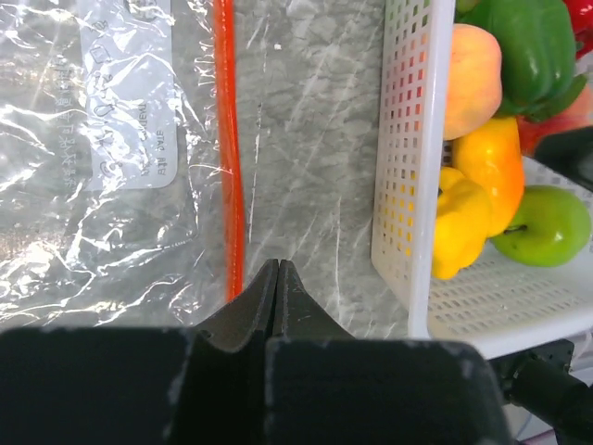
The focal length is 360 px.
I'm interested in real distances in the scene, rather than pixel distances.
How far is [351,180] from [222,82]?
0.129 metres

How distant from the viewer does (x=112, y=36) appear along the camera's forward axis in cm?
22.1

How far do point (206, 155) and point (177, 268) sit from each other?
0.085m

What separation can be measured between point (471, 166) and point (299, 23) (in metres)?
0.177

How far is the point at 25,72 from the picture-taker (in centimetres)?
20.8

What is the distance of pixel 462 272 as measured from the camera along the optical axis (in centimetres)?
34.1

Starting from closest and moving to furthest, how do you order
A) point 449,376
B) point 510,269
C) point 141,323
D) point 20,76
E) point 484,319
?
point 449,376
point 20,76
point 141,323
point 484,319
point 510,269

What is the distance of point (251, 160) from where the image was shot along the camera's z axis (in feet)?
0.890

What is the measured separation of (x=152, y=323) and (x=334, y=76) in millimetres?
233

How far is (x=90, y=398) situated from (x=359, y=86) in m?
0.302

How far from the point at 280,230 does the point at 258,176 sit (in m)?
0.047

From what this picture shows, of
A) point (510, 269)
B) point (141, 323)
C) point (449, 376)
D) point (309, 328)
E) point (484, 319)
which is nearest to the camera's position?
point (449, 376)

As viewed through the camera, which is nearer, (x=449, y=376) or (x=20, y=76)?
(x=449, y=376)

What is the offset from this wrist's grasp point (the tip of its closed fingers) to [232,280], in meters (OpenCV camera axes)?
(-0.043, 0.025, 0.132)

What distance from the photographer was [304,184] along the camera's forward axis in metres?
0.292

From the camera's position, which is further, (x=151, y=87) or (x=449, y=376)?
(x=151, y=87)

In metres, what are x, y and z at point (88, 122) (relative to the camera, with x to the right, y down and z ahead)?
(-0.130, -0.064, 0.225)

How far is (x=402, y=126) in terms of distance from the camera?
0.250 meters

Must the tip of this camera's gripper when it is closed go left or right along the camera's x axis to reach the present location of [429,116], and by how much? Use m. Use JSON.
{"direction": "right", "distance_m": 0.080}

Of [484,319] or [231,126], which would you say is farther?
[484,319]

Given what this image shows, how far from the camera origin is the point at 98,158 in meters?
0.231

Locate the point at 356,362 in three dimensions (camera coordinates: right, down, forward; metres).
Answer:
(0.005, 0.012, 0.032)

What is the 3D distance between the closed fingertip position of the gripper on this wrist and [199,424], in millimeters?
107

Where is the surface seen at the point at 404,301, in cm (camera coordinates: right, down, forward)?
(7.6, 5.3, 25.2)

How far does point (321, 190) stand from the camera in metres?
0.299

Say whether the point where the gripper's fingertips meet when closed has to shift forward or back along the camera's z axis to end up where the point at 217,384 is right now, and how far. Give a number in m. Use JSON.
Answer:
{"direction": "back", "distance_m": 0.101}

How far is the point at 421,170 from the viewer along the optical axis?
0.207 m
